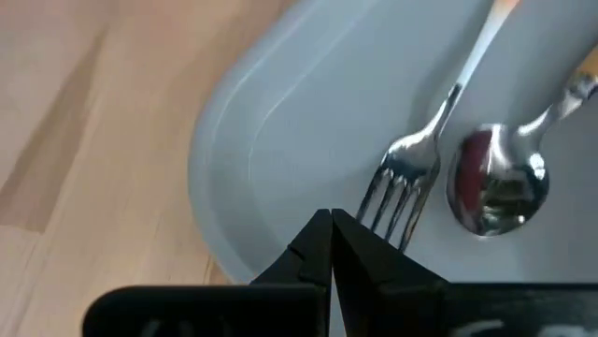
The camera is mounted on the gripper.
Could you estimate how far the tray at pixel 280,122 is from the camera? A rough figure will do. 6 in
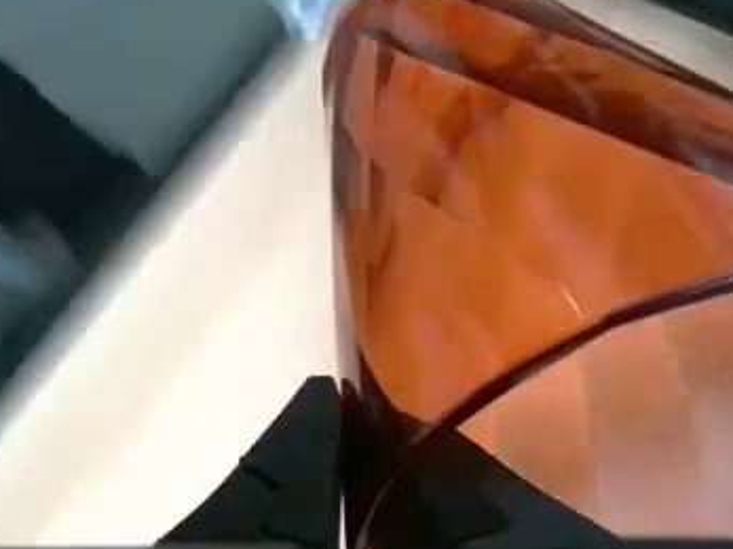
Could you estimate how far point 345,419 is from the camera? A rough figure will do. 3 in
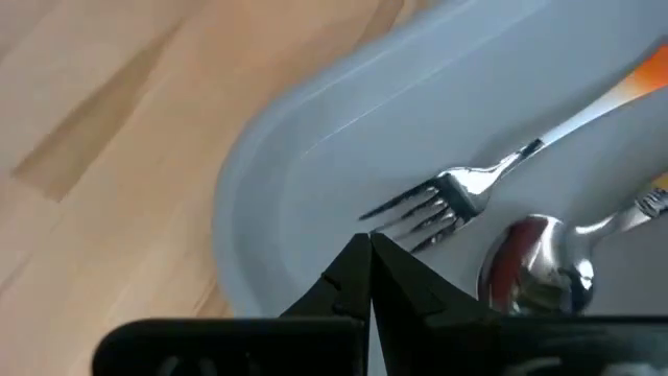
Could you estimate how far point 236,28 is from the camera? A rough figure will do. 7 in
